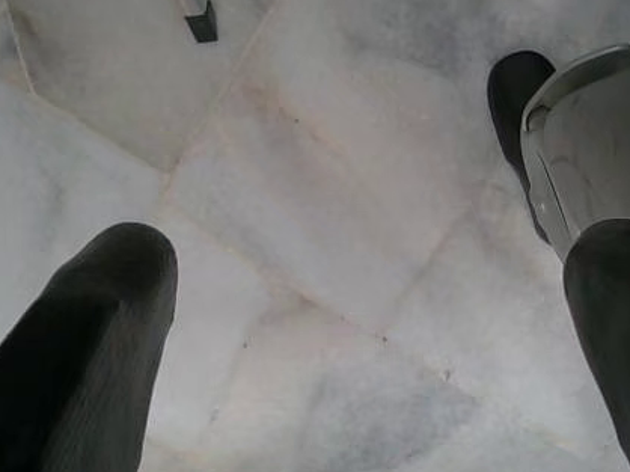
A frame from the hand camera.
Judging from the image, how far is the spot at pixel (540, 122) from the spot at pixel (347, 355)? Use centimeters. No need to be exact. Answer in JSON. Answer: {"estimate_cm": 39}
The spot at pixel (490, 0) is how far from the camera? Use centimeters. No need to be exact. Answer in JSON. Answer: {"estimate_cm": 54}
distance from camera to the spot at pixel (529, 383)? Use centimeters. No need to be exact. Answer in JSON. Answer: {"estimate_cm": 61}
Which is the more distant of the spot at pixel (540, 122) and the spot at pixel (311, 21)? Answer in JSON. Answer: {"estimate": "spot at pixel (311, 21)"}
